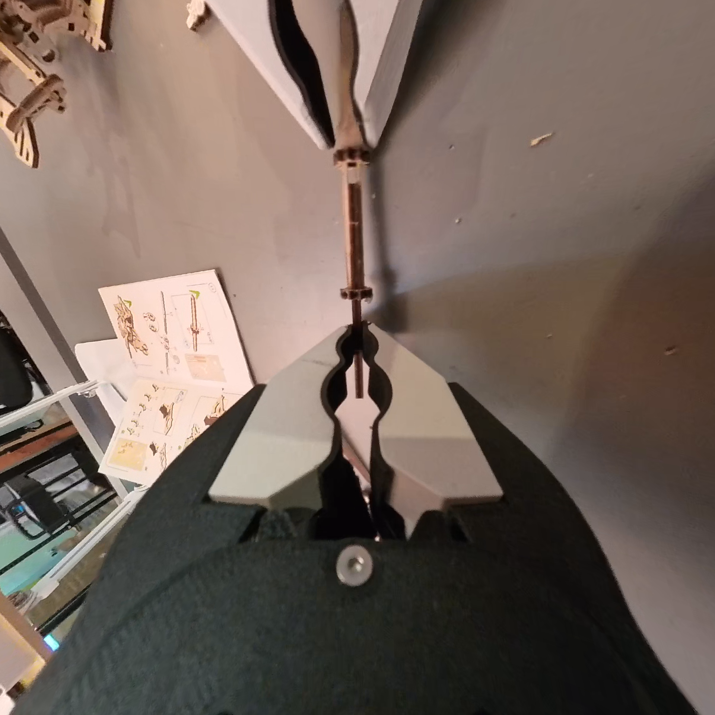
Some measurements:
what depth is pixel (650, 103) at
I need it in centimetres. ~8.2 centimetres.
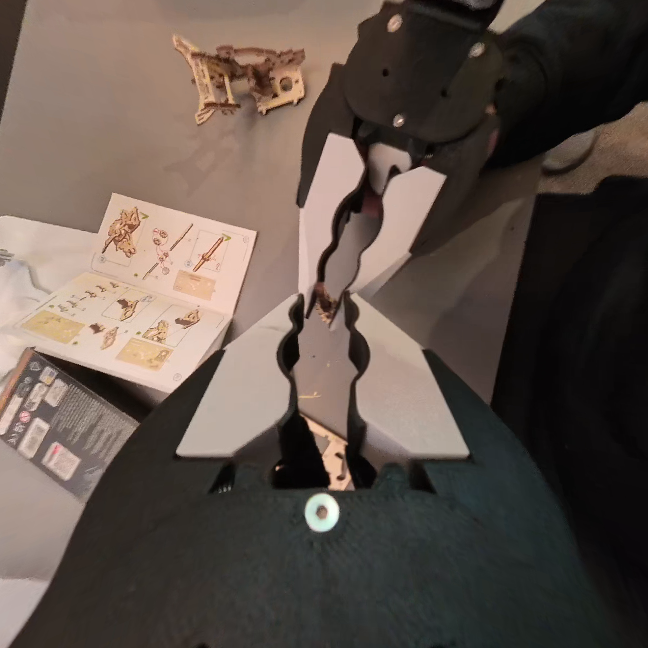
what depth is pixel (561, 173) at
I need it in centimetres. ~87.7 centimetres.
